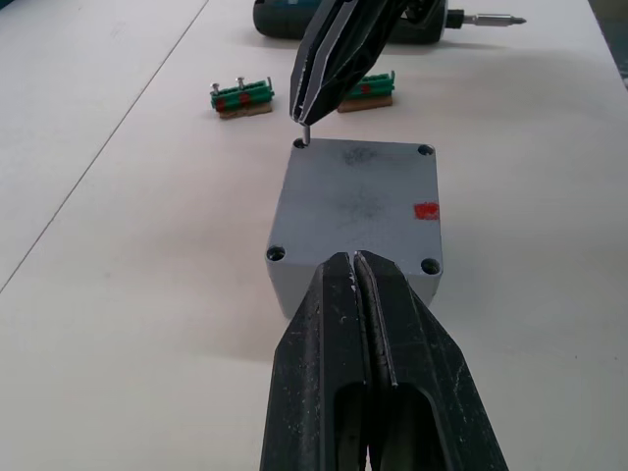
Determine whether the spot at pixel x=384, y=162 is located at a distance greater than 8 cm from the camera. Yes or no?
yes
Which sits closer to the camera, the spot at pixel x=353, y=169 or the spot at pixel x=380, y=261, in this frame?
the spot at pixel x=380, y=261
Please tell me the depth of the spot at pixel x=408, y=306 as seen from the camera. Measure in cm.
6.9 cm
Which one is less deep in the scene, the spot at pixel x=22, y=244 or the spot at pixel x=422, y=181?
the spot at pixel x=422, y=181
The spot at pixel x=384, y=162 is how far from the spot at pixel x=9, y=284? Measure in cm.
24.1 cm
